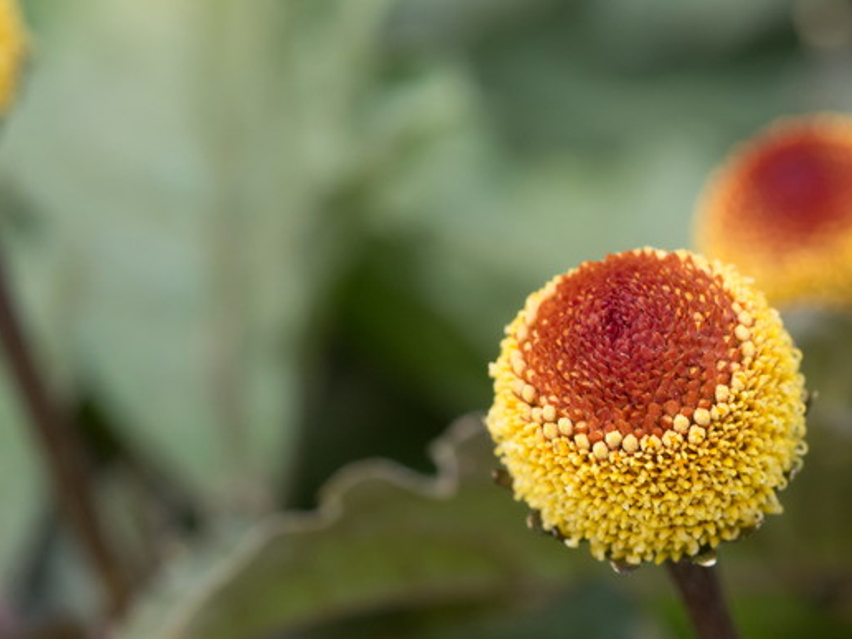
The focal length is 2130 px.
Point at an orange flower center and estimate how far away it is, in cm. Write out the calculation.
Pixel: (631, 344)
Edge pixels: (524, 377), (735, 312)
Apparent size = sqrt((735 - 524)**2 + (377 - 312)**2) = 221 px
Actual size ~ 1.2 cm
Depth = focal length * actual size / apparent size = 2130 * 1.2 / 221 = 11.6 cm
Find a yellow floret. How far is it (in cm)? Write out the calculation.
Pixel: (672, 458)
Edge pixels: (514, 478), (801, 395)
Apparent size = sqrt((801 - 514)**2 + (478 - 395)**2) = 299 px
Actual size ~ 1.6 cm
Depth = focal length * actual size / apparent size = 2130 * 1.6 / 299 = 11.4 cm
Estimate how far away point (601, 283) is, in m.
0.12
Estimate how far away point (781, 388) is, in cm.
11.6
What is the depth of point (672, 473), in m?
0.12
